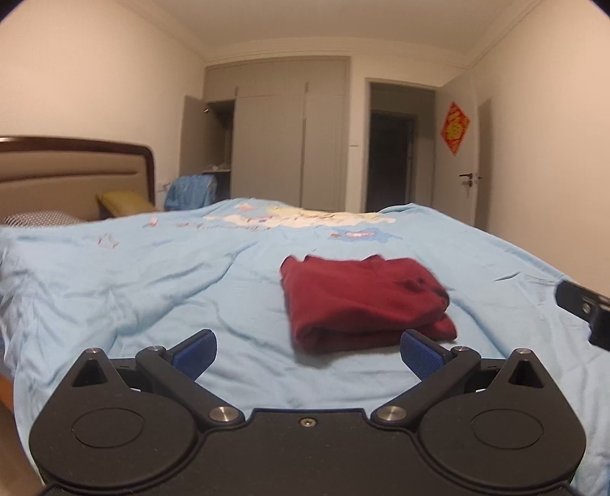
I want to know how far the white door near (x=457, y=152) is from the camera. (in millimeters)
2313 millimeters

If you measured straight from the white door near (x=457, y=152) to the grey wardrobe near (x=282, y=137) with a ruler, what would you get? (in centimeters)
186.7 centimeters

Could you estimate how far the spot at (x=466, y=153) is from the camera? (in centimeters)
215.4 centimeters

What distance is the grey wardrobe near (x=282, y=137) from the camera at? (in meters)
2.965 meters

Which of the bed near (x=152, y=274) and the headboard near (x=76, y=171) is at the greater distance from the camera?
the headboard

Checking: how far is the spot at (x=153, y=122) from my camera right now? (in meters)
2.222 meters

